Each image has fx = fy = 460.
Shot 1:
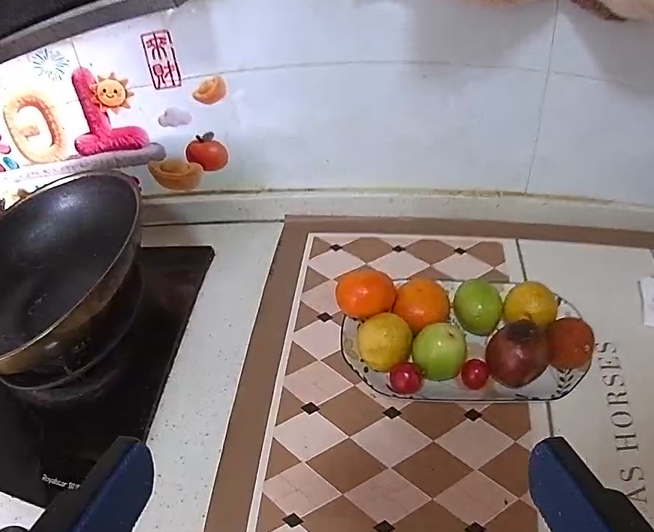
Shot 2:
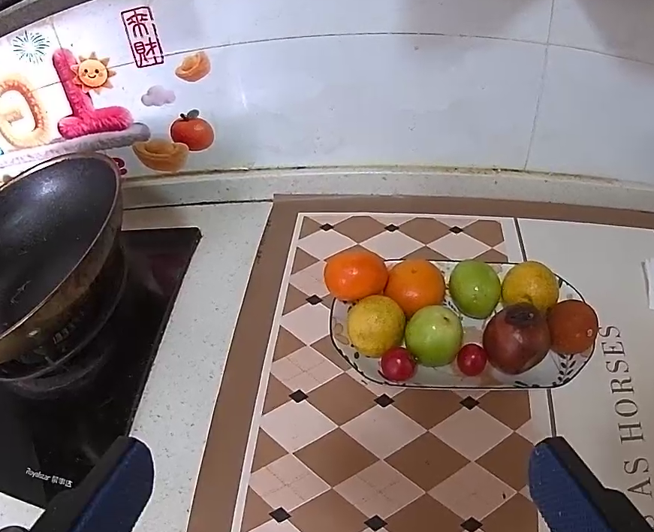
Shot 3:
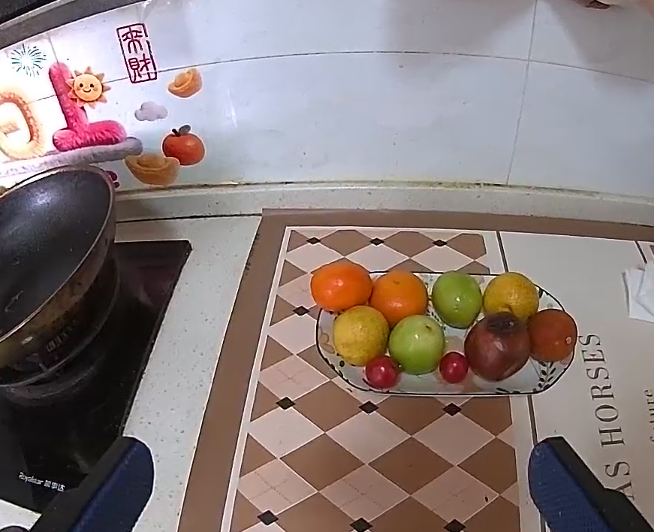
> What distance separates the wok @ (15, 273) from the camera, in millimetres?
Its depth is about 529 millimetres.
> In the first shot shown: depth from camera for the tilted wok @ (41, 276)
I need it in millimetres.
Somewhere near 551 millimetres.
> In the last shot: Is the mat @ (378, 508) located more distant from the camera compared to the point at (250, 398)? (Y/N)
N
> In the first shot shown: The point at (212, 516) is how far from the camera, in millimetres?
Approximately 381 millimetres.
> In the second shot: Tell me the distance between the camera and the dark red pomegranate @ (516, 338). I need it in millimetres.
384 millimetres from the camera.
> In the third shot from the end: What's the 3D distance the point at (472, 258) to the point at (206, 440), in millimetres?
It comes to 398 millimetres.
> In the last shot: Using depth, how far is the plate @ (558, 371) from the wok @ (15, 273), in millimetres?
Best guess: 680 millimetres.
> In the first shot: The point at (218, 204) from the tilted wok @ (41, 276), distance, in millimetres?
Around 281 millimetres.
